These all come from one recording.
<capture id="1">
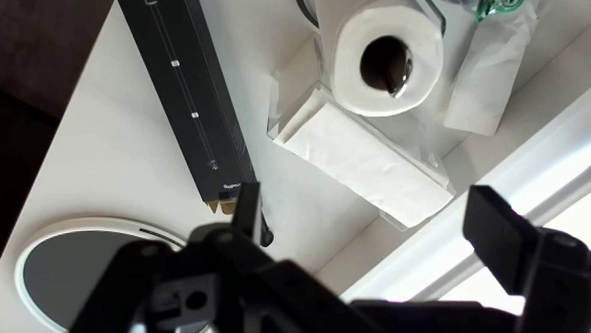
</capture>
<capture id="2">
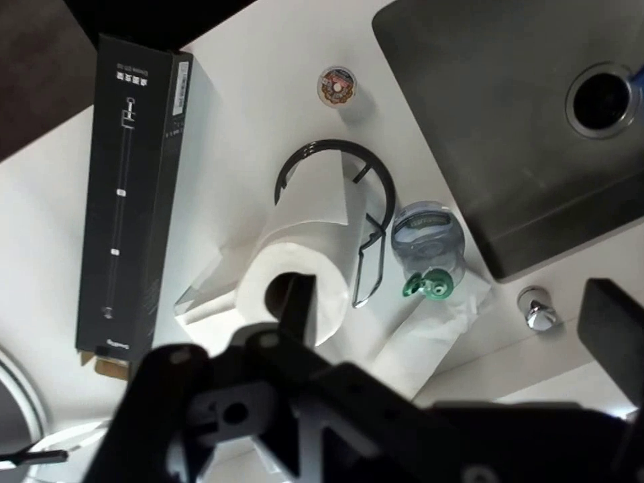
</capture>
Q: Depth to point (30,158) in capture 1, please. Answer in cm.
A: 142.6 cm.
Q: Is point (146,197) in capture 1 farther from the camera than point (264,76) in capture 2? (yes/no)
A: Yes.
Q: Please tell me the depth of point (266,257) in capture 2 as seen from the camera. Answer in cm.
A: 36.4 cm.
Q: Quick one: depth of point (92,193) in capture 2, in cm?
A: 64.4 cm.
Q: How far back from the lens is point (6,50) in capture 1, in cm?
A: 150.2 cm.
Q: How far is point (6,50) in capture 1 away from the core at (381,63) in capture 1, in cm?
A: 161.4 cm.
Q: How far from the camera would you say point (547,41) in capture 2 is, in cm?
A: 69.3 cm.
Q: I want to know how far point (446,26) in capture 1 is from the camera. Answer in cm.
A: 64.1 cm.
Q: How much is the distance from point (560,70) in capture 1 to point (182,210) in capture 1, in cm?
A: 68.3 cm.
